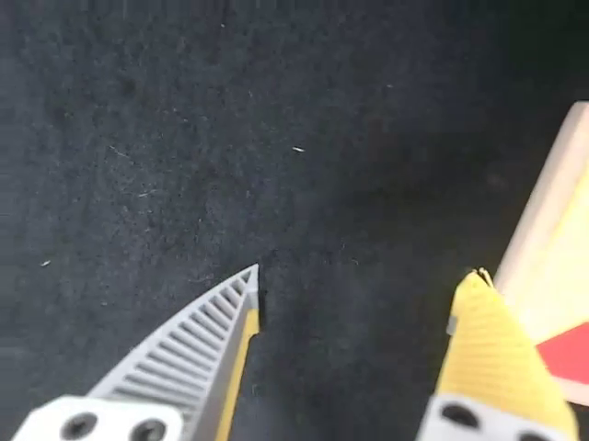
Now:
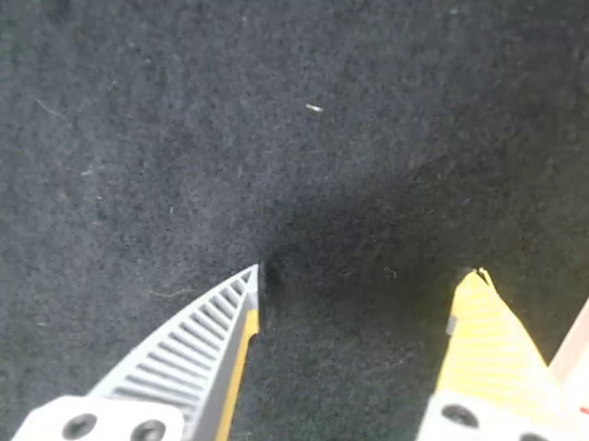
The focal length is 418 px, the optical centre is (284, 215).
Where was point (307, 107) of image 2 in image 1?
[293, 149]
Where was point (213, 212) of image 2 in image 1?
[229, 222]
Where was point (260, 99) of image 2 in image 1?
[262, 145]
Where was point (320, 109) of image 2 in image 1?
[302, 150]
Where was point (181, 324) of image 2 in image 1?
on the gripper
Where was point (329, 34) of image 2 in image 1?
[307, 102]
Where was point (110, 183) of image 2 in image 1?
[158, 202]
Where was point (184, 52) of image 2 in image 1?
[210, 115]
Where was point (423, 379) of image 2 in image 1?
[382, 342]
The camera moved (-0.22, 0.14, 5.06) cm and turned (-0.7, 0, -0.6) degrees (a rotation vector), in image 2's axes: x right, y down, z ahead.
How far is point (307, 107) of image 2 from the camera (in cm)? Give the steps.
Same point in image 1: (293, 149)
Lens distortion: small
With the camera's turn undone = (293, 149) rotated by (0.7, 0, 0.6) degrees = (294, 144)
Disparity in y = 144 - 107 = 37 px
Pixels from centre = 144 - 215 = -71 px
Depth = (focal length · move down - pixels from centre · move ahead) / disparity = (418 · 0.14 - (-71) · 5.06) / 37 = (58.52 - (-359.26)) / 37 = 417.78 / 37 = 11.3 cm
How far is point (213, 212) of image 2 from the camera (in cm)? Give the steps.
Same point in image 1: (229, 222)
Lens distortion: small
With the camera's turn undone = (229, 222) rotated by (0.7, 0, 0.6) degrees = (229, 216)
Disparity in x = 229 - 213 = 16 px
Pixels from centre = 229 - 284 = -55 px
Depth = (focal length · move right - pixels from centre · move ahead) / disparity = (418 · (-0.22) - (-55) · 5.06) / 16 = (-91.96 - (-278.3)) / 16 = 186.34 / 16 = 11.6 cm
